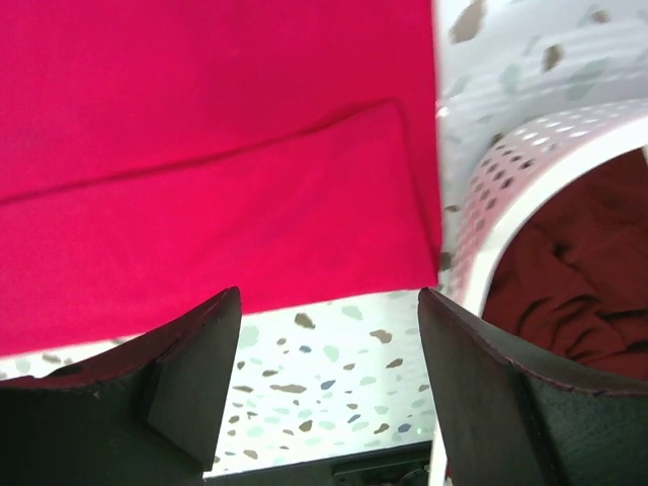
**Question:** Is the white basket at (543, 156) left or right of the gripper, and by how much? Round it.
**Answer:** right: 9 centimeters

